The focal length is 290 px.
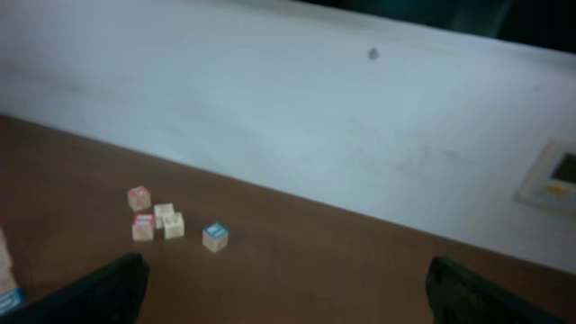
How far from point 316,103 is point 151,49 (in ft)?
1.219

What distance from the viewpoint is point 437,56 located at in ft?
1.643

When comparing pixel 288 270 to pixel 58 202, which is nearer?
pixel 288 270

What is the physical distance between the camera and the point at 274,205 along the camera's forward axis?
640 mm

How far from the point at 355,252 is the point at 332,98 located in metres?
0.299

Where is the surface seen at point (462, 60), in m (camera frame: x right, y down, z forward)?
(0.303, -0.172, 0.496)

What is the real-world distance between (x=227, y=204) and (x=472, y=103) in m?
0.507

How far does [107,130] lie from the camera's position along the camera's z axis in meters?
0.739

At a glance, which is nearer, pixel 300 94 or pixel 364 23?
pixel 364 23

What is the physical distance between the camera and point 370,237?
23.70 inches

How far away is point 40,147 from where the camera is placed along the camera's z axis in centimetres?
68.0

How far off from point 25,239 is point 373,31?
657 mm

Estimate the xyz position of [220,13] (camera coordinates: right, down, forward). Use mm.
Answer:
(-124, -284, 557)

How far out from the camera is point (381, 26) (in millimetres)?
503

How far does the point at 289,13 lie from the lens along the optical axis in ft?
1.738

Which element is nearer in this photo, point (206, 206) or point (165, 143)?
point (206, 206)

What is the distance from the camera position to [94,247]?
455 mm
